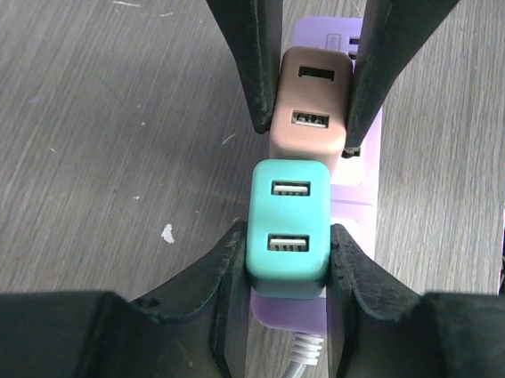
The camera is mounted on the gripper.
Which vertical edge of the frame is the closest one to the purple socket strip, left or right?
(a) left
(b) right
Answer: b
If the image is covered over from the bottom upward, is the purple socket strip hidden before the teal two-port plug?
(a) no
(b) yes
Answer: a
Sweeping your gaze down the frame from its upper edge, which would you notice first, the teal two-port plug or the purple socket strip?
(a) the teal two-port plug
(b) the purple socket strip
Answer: b
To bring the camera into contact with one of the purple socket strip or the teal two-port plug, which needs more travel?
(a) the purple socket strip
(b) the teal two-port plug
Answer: a
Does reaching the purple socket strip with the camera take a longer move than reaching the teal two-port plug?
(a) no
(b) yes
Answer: b
